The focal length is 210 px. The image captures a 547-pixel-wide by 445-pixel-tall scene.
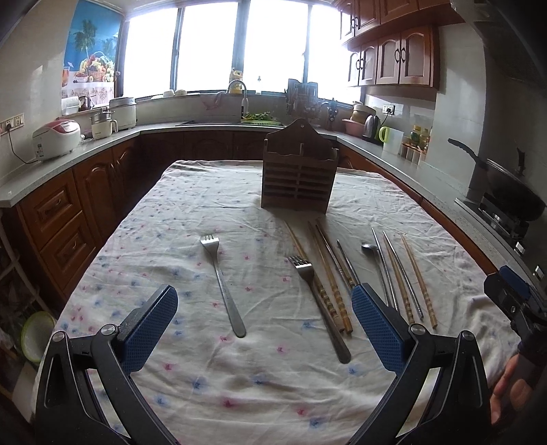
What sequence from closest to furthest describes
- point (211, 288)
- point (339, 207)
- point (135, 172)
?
point (211, 288), point (339, 207), point (135, 172)

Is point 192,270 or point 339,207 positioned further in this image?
point 339,207

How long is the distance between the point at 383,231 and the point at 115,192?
1.381 meters

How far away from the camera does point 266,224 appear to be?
1.254ft

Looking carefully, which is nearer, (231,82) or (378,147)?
(378,147)

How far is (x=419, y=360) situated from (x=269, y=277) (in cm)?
23.4

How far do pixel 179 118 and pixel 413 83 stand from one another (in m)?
1.906

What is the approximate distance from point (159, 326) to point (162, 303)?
0.039ft

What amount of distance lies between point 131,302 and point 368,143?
5.243 feet

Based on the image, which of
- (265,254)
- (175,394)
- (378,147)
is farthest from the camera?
(378,147)

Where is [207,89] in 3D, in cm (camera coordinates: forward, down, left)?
(175.4, -136.0, 56.0)

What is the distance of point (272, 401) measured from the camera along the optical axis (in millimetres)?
137

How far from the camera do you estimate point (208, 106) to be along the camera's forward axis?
165.9cm

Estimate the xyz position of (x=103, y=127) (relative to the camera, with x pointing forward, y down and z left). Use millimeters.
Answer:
(1043, -682, 1114)

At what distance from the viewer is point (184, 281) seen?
25.1cm

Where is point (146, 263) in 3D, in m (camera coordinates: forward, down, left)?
(0.268, 0.055, 0.168)

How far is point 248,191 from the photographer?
1.642 feet

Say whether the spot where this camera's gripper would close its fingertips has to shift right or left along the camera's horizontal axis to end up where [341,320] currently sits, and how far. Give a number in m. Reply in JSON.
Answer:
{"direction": "right", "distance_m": 0.092}

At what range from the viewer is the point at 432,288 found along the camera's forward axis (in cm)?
25.3

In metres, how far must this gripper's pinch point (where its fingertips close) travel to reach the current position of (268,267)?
0.161

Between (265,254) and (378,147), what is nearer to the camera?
(265,254)

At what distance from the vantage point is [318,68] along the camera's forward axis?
5.416 ft

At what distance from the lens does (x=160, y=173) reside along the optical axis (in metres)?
1.443

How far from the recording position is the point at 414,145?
1037 mm

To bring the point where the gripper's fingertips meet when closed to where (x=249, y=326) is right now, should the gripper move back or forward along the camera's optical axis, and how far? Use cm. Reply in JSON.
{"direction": "forward", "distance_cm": 7.8}

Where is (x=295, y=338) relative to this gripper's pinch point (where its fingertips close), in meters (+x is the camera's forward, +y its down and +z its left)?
(0.067, 0.085, -0.034)

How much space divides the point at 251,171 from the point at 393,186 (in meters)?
0.499
